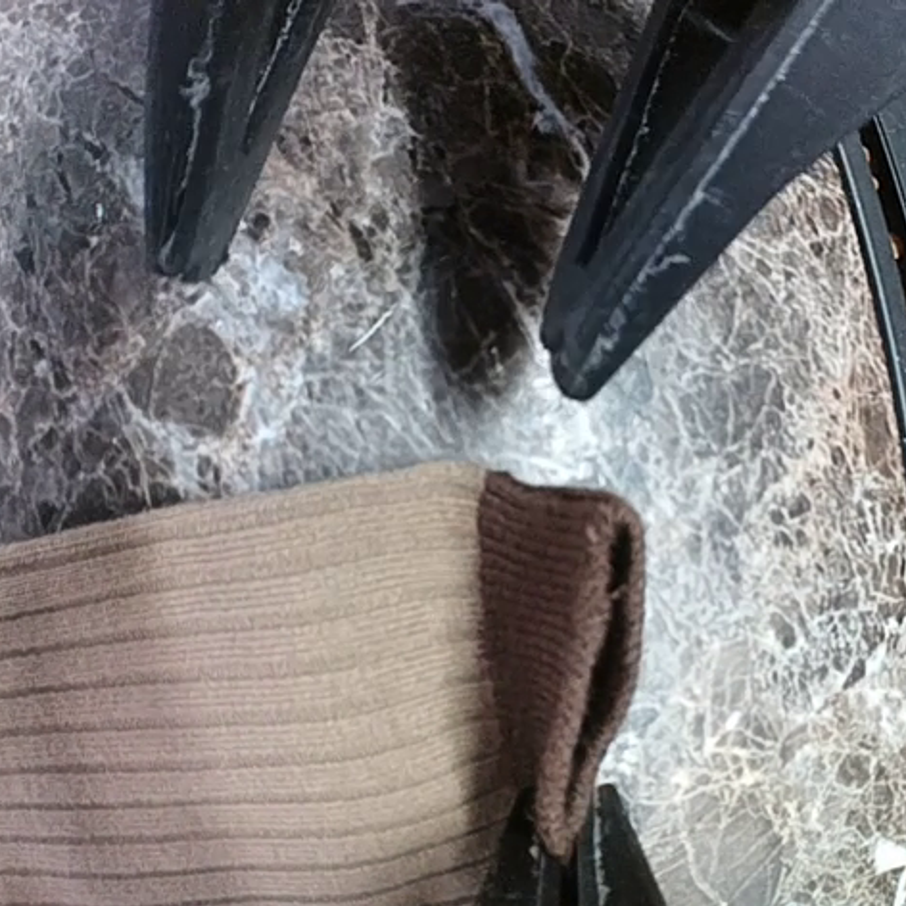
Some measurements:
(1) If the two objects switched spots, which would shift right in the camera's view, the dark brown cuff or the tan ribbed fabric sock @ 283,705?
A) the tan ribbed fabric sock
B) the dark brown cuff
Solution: A
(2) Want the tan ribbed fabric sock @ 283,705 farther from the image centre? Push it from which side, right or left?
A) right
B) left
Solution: A
